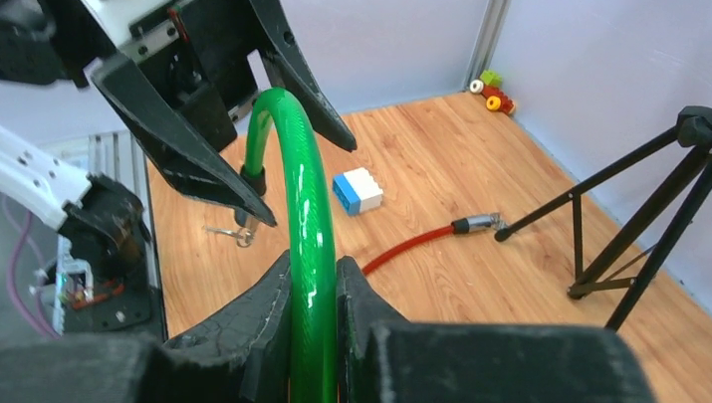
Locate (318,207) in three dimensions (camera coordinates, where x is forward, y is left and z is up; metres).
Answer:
(0.119, 0.011, -0.002)

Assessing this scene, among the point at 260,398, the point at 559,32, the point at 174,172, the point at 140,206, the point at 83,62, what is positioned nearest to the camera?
the point at 260,398

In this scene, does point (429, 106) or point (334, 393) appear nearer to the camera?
point (334, 393)

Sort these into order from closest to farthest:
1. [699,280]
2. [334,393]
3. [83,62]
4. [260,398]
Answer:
[260,398], [334,393], [83,62], [699,280]

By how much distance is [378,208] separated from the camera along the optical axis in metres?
0.698

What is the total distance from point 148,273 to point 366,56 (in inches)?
22.38

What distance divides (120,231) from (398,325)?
53.5 cm

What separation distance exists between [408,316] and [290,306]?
492 millimetres

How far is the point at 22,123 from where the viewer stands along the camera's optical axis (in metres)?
0.692

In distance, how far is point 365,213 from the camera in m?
0.689

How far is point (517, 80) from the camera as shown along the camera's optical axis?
889mm

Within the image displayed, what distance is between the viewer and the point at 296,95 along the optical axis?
0.275 metres

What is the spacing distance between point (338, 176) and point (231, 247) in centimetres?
20.1

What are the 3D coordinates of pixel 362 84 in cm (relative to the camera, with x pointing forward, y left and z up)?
(89.8, -1.4, 24.5)

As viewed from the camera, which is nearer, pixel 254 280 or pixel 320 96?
pixel 320 96

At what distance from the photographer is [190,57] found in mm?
248

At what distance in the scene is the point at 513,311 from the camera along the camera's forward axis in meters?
0.589

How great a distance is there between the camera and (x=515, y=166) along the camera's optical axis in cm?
79.2

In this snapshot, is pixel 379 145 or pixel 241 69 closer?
pixel 241 69

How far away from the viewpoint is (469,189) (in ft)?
2.437

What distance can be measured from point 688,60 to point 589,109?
16.7 cm

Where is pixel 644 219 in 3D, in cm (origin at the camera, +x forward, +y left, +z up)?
(48.1, -31.7, -2.0)

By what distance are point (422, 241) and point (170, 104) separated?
473 millimetres
